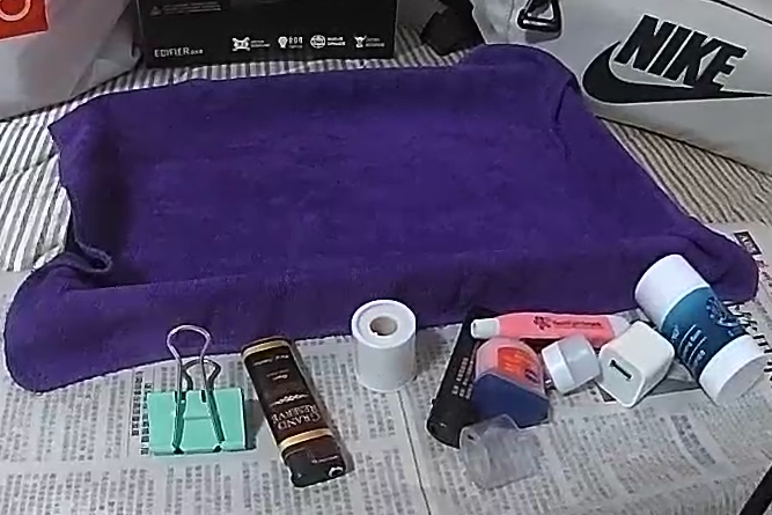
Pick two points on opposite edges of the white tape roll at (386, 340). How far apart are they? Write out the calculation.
Actual size ~ 4.2 cm
Opposite edges: (383, 300), (383, 392)
Apparent size = 392 - 300 = 92 px
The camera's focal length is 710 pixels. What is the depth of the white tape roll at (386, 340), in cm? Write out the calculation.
Distance from the camera = focal length * actual size / apparent size = 710 * 4.2 / 92 = 32.4 cm
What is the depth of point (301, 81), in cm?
46.6
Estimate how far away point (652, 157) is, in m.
0.461
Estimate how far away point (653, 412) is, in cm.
30.6
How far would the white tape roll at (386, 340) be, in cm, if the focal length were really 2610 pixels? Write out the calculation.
Distance from the camera = focal length * actual size / apparent size = 2610 * 4.2 / 92 = 119.2 cm
